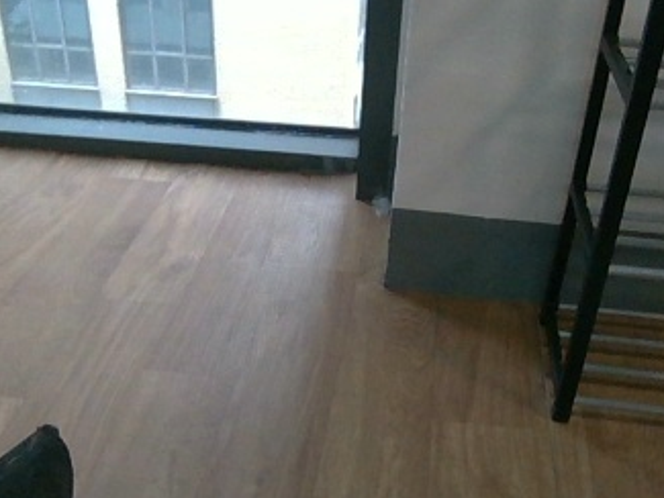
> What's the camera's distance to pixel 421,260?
99.2 cm
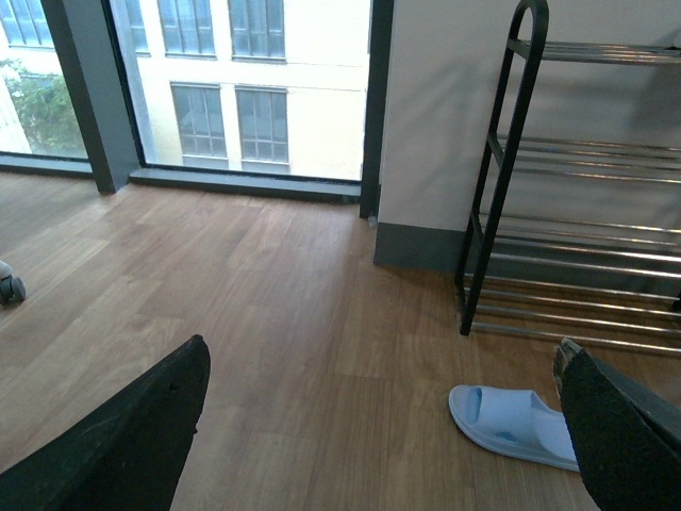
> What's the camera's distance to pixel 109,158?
140.0 cm
